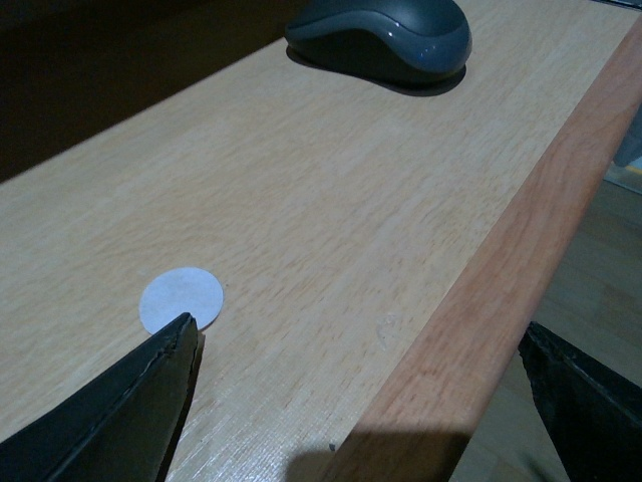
Query: What distance separates pixel (266, 88) from the white round sticker @ (182, 299)? Reply in plain English.
Result: The segment joining pixel (266, 88) and the white round sticker @ (182, 299) has a length of 123 millimeters.
Query: Give me the range from the camera to the white round sticker @ (182, 299). Reply in plain English.
Result: From the lens, the white round sticker @ (182, 299) is about 117 millimeters away.
Query: Work out how far pixel (266, 88) is from the camera's viewpoint. Reply in plain English.
Result: From the look of it, pixel (266, 88) is 196 millimeters from the camera.
Query: Relative to the camera, is pixel (72, 246) nearer than pixel (437, 117)?
Result: Yes
Query: the depth at pixel (607, 381)? Reply in plain English.
Result: Pixel (607, 381) sits 76 millimeters from the camera.
Query: Say whether pixel (357, 450) sits closer to the lens than pixel (510, 117) does.
Result: Yes
Query: Work out how far pixel (307, 375) is from the camera's viewpoint. Reply in plain English.
Result: From the lens, pixel (307, 375) is about 103 millimeters away.
Query: What's the distance between pixel (510, 117) and pixel (72, 246)? Reply in plain English.
Result: Pixel (72, 246) lies at a distance from pixel (510, 117) of about 184 millimeters.
